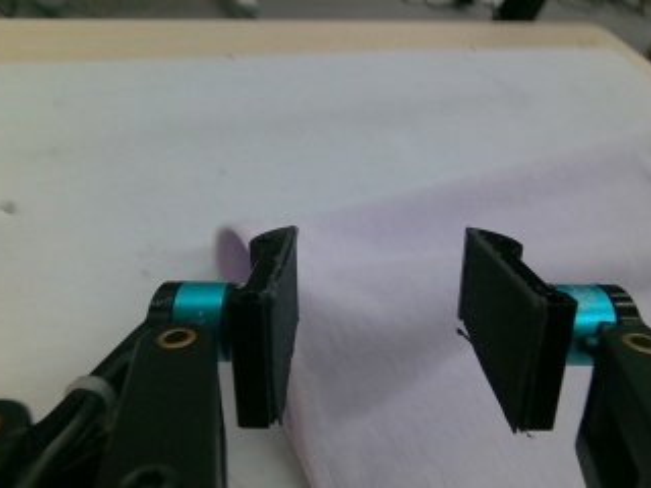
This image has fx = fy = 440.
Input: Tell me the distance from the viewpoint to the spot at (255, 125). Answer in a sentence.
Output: The depth of the spot at (255, 125) is 23.2 centimetres.
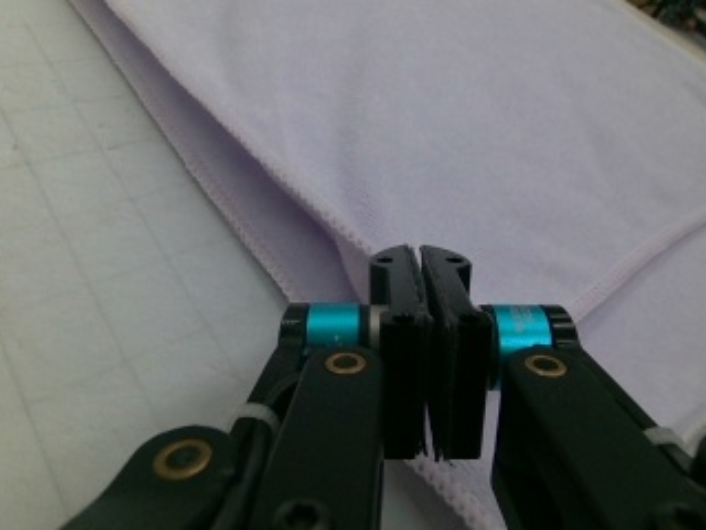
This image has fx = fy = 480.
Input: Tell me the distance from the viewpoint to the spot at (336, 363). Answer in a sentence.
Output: The depth of the spot at (336, 363) is 7.4 centimetres.
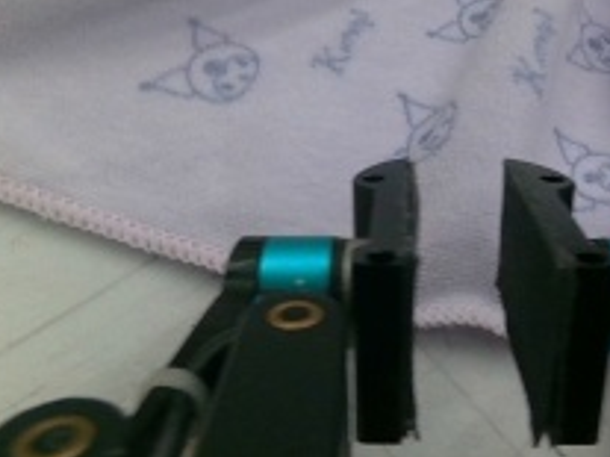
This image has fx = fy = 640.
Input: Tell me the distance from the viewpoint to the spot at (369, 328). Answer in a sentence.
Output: The depth of the spot at (369, 328) is 7.7 centimetres.
